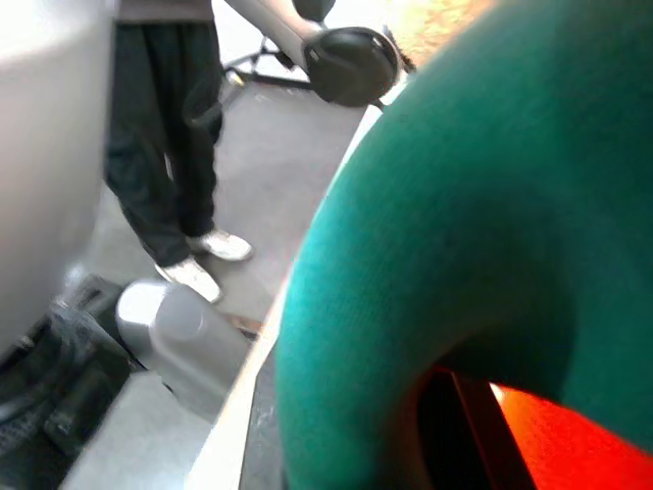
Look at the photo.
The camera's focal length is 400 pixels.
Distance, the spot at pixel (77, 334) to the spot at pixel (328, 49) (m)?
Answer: Just about 0.279 m.
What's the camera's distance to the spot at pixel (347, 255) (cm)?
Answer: I'd say 5.0 cm.
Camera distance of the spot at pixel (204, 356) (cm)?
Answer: Its depth is about 38.4 cm.
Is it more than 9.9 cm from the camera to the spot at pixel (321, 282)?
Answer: Nope
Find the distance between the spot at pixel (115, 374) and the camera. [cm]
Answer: Roughly 32.0 cm from the viewpoint.
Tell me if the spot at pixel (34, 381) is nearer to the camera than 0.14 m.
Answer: Nope
